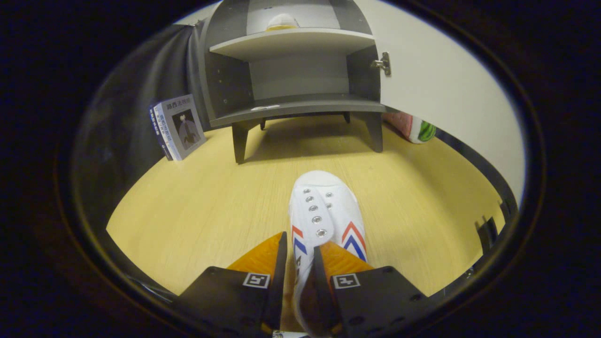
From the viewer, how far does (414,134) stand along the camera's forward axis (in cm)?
35.8

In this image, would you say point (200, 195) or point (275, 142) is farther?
point (275, 142)

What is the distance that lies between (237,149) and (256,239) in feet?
0.783

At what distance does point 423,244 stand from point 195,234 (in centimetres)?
37.0

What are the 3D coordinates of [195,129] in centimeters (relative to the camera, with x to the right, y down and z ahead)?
(-42.3, -20.1, 46.0)

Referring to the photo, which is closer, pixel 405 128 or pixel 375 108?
pixel 375 108

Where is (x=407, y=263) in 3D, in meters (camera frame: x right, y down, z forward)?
(0.139, 0.137, 0.137)

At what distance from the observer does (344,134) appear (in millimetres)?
440

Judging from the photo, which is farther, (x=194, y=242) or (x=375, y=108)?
(x=375, y=108)

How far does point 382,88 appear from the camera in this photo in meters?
0.216

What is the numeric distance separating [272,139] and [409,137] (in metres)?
0.418

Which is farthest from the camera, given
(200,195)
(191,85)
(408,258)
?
(191,85)

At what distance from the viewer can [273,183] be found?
0.292 metres

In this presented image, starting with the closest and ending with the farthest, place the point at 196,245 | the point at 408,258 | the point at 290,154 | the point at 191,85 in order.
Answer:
the point at 408,258 < the point at 196,245 < the point at 290,154 < the point at 191,85

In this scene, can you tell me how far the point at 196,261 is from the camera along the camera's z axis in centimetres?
15.7

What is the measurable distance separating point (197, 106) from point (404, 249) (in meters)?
1.084

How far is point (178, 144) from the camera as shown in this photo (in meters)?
0.389

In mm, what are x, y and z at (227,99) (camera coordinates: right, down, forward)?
(-176, -199, 282)

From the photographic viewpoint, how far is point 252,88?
42.9 cm

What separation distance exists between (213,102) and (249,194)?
224 mm

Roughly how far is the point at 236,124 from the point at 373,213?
330 millimetres

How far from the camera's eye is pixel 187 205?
9.91 inches

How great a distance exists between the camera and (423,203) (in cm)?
21.2
